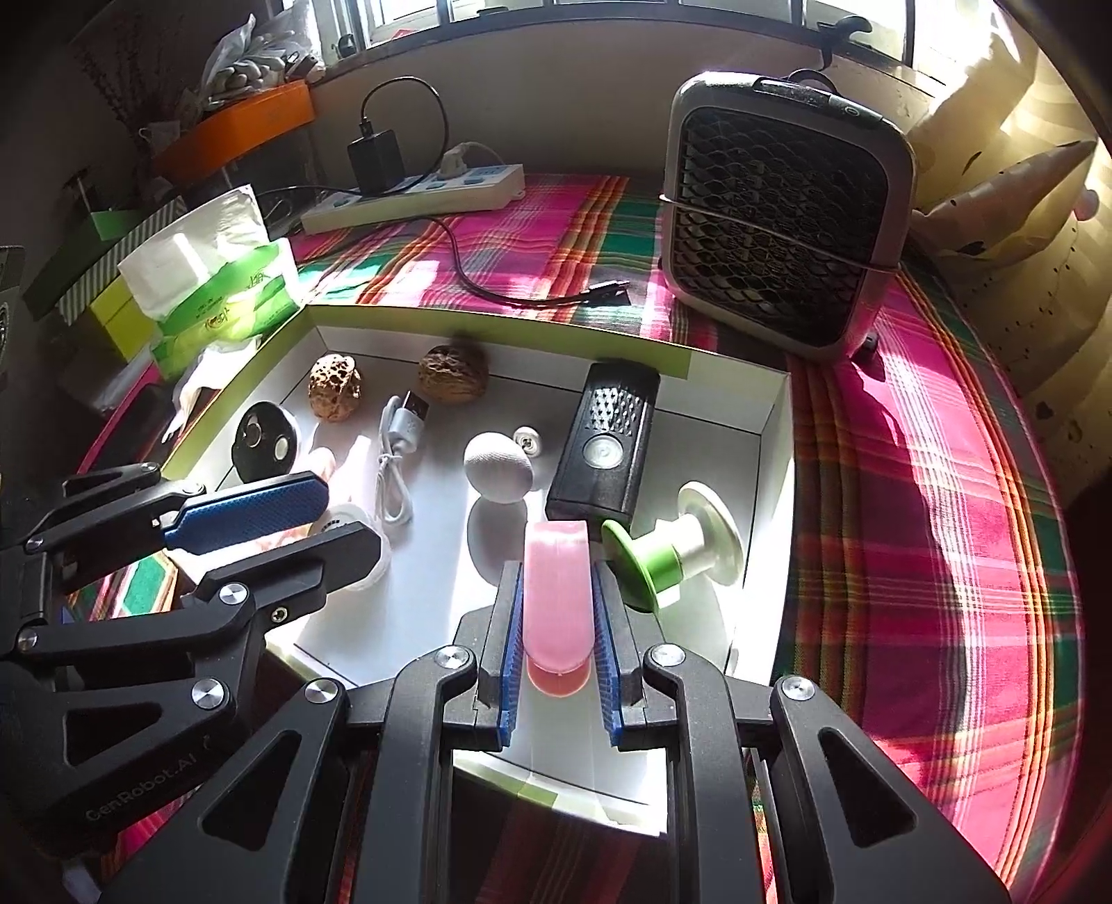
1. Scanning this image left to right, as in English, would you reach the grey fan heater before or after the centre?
After.
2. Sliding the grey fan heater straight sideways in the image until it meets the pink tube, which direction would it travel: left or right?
Left.
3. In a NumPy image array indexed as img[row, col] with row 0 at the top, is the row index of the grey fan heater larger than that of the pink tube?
No.
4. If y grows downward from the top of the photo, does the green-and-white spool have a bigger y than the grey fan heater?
Yes.
